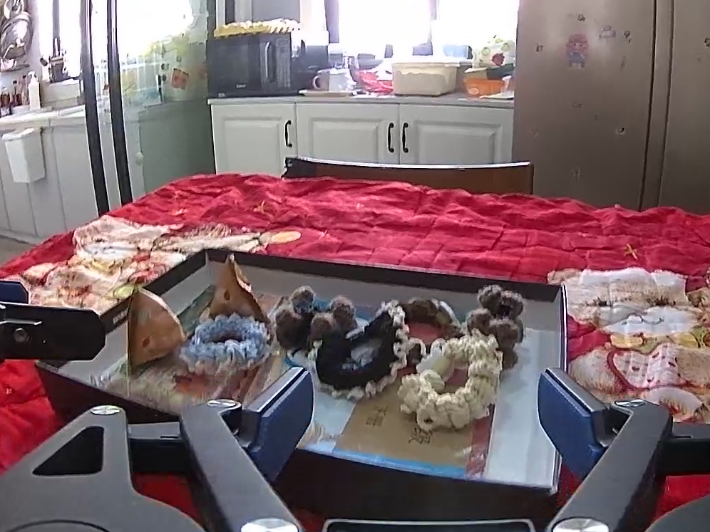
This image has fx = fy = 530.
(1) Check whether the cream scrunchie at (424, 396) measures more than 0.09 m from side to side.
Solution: No
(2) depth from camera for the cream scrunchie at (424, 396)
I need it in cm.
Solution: 29.6 cm
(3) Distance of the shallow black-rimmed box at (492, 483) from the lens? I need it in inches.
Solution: 8.1 in
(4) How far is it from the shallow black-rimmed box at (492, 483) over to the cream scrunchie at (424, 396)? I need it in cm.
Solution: 9.5 cm
